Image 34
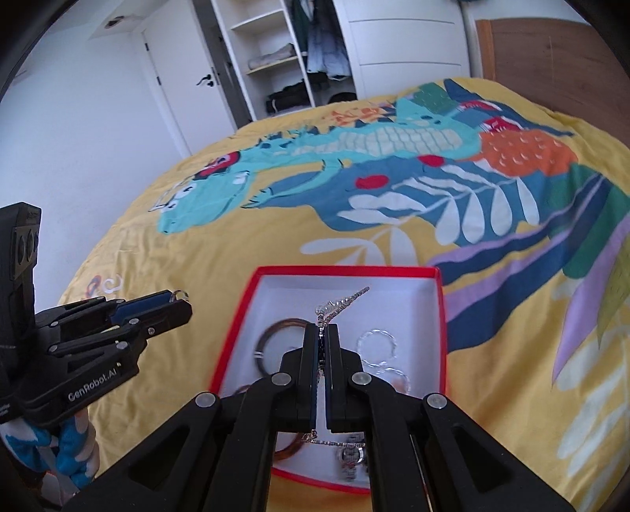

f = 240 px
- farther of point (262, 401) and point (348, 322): Point (348, 322).
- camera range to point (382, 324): 237 mm.
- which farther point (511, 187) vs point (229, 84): Point (229, 84).
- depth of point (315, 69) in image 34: 1087 mm.
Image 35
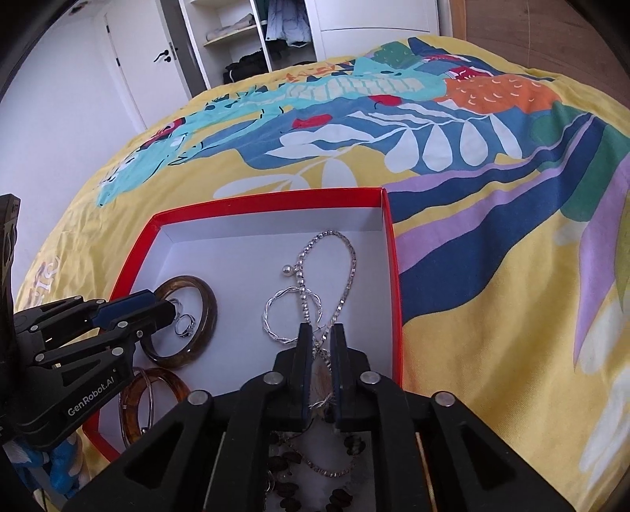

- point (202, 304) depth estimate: 156 mm.
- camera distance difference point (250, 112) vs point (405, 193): 224 mm.
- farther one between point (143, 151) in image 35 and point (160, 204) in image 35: Point (143, 151) in image 35.
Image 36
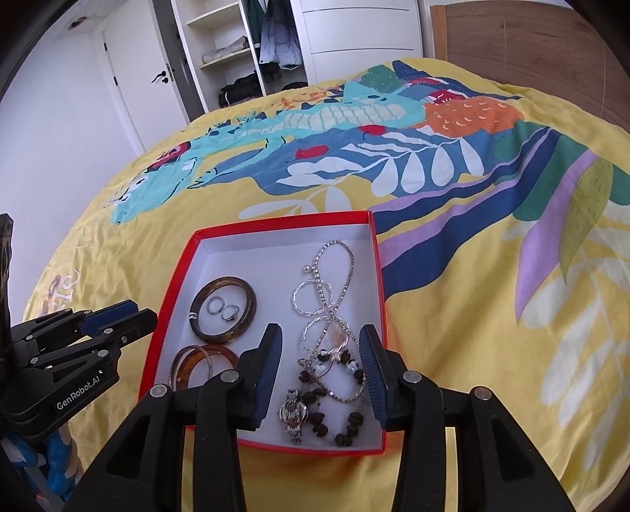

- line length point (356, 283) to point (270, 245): 108 mm.
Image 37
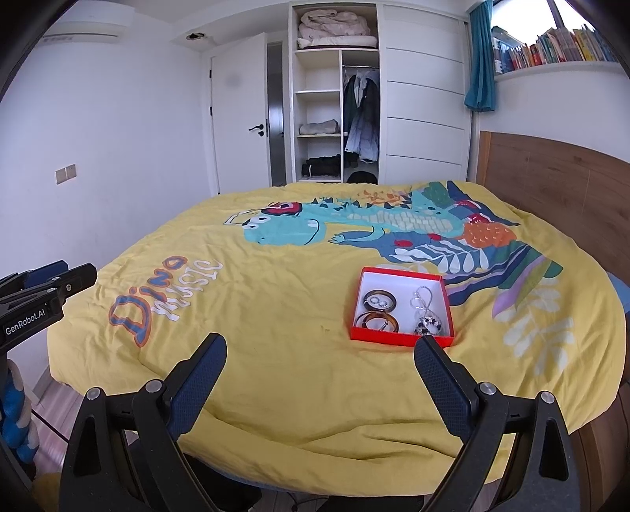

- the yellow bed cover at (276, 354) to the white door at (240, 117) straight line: 2299 mm.
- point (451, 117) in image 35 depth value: 261 mm.
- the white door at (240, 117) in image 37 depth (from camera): 1911 mm.
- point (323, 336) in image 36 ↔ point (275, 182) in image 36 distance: 255 mm.
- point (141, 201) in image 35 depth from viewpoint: 295 mm.
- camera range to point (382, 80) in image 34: 1054 mm.
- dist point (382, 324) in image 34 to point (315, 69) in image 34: 1506 mm.
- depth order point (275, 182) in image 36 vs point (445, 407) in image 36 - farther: Point (275, 182) in image 36.
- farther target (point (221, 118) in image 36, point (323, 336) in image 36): Point (221, 118) in image 36.
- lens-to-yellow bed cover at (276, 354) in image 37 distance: 417 mm.
